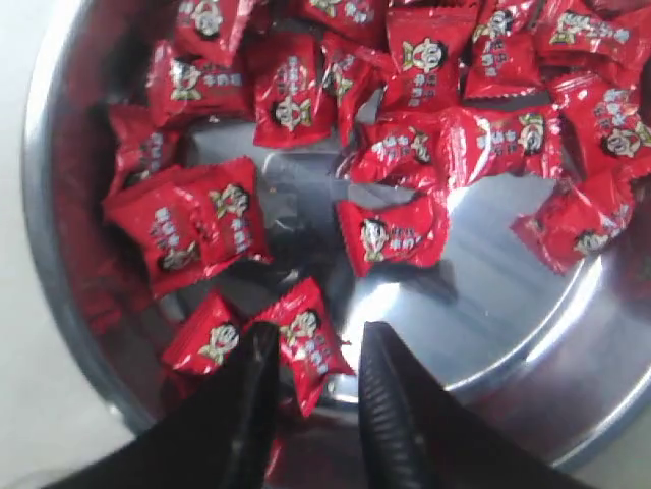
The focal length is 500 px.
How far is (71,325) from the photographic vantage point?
168mm

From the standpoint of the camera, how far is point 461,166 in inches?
7.34

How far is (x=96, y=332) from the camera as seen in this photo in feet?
0.563

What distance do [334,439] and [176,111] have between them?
0.138 m

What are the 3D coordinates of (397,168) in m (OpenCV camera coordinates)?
(0.027, -0.020, 0.183)

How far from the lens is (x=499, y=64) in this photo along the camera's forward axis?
7.13 inches

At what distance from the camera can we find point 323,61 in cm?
18.7

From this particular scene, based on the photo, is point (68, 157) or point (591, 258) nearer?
point (68, 157)

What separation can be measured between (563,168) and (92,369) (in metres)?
0.187

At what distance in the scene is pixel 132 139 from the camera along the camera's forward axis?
181 mm

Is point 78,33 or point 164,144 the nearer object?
point 78,33

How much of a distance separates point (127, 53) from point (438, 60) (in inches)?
4.47

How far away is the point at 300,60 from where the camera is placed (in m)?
0.184

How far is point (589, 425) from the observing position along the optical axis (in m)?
0.173

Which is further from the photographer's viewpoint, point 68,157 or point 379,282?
point 379,282

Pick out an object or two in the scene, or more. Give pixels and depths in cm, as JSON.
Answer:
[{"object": "steel bowl", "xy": [489, 317], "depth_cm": 20.5}]

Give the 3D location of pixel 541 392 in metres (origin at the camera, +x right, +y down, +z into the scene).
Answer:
(0.082, 0.064, 0.191)
